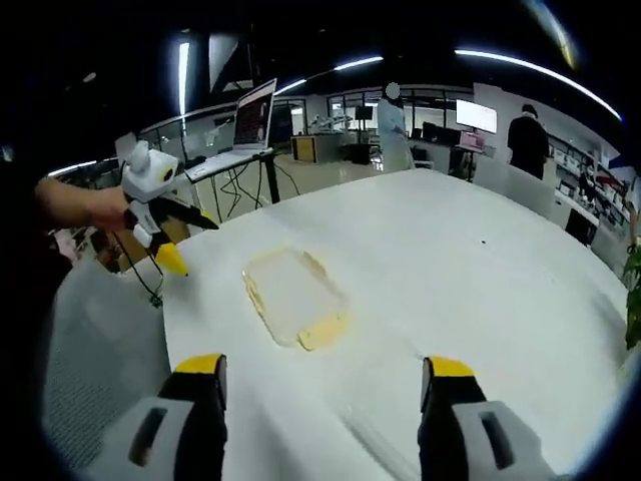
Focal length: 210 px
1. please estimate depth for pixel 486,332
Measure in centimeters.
around 20.4 cm
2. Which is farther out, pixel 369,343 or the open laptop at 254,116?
the open laptop at 254,116
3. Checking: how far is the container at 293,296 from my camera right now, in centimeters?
around 29.0 cm
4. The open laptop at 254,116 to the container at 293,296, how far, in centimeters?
around 63.6 cm
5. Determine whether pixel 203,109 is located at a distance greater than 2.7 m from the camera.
yes
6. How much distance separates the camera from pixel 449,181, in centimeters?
around 78.4 cm
